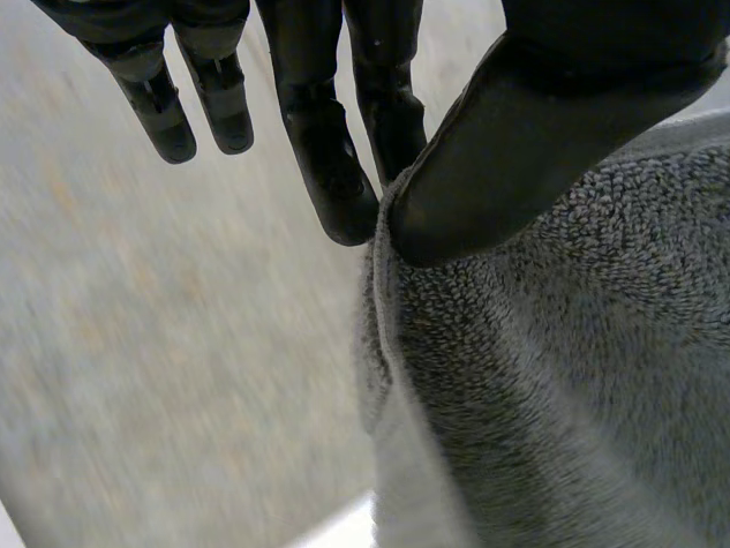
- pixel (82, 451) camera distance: 60 centimetres
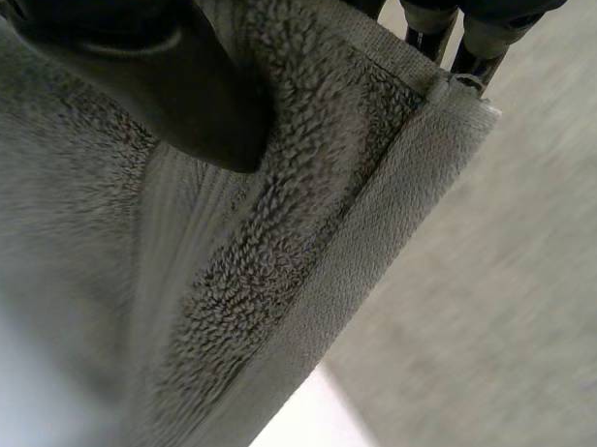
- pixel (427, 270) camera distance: 66 centimetres
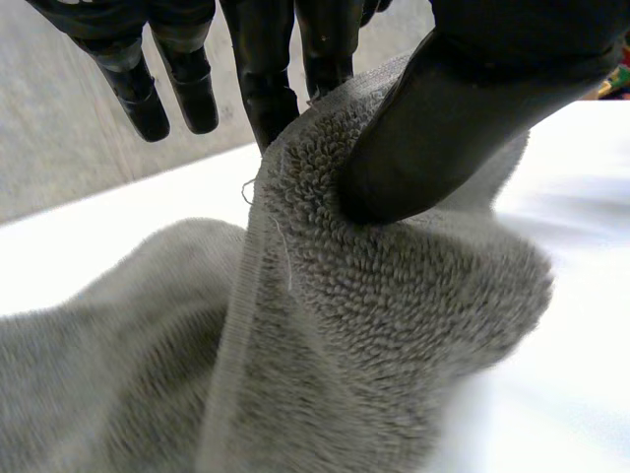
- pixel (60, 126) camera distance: 59 centimetres
